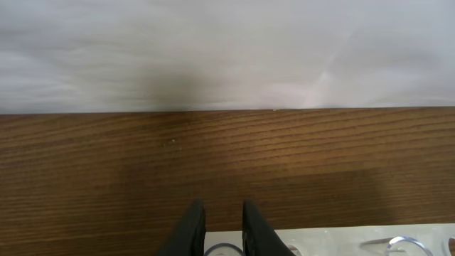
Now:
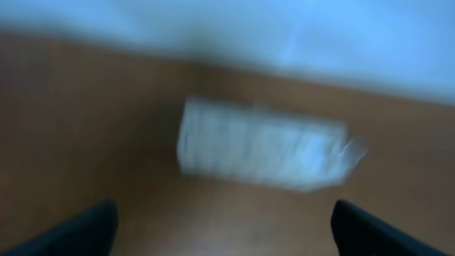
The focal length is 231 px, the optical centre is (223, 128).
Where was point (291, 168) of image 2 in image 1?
out of view
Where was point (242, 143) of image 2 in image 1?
out of view
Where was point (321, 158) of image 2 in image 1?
out of view
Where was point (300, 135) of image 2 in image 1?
out of view
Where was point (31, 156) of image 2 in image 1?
out of view
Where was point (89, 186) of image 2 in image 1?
out of view
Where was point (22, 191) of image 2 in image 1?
out of view
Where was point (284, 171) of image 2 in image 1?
out of view
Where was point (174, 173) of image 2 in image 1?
out of view
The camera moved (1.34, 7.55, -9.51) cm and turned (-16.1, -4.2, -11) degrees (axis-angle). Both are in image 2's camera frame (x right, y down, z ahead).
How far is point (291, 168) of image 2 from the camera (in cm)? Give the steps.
In image 1: out of view, so can't triangulate
Depth ≈ 28.8 cm
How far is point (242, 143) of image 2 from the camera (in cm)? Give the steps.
In image 1: out of view, so can't triangulate
Depth ≈ 29.1 cm
